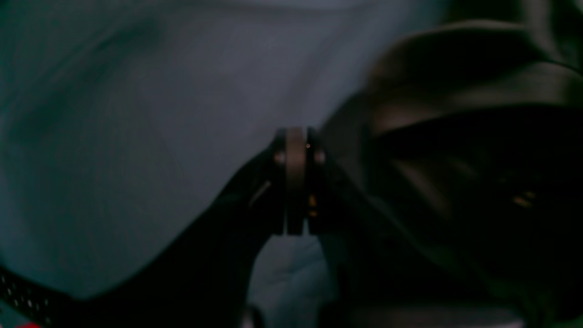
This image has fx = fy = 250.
### Need depth of pixel (11, 59) from the camera. Give it in cm.
The depth is 21.0 centimetres.

### Answer this for the image: pixel (285, 60) closer to the camera than pixel (52, 193)? (yes/no)
Yes.

### What depth does the camera see pixel (296, 253) at (cm)?
That's 17.8 centimetres.

### Straight-line distance, pixel (143, 100) to pixel (296, 253) (cm)?
Close to 16.5 centimetres.

